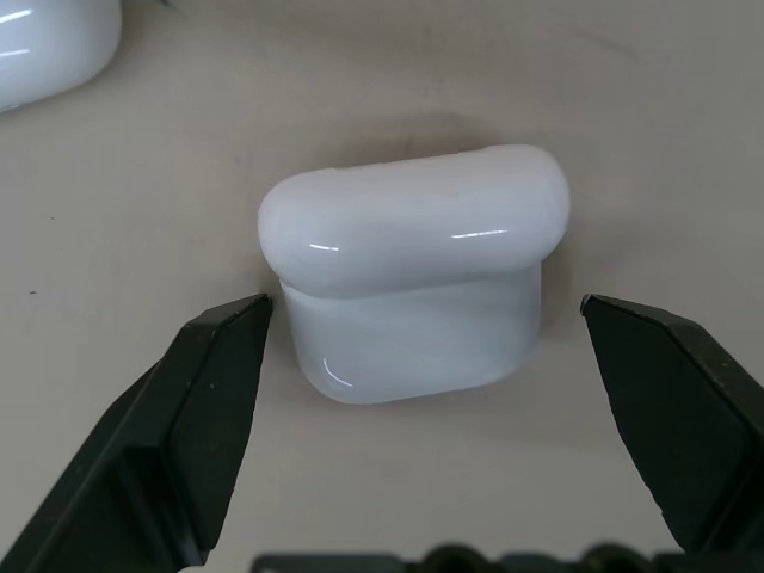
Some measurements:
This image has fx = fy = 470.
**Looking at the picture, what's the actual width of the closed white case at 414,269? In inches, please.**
around 2.0 in

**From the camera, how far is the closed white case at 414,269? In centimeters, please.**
around 8.0 cm

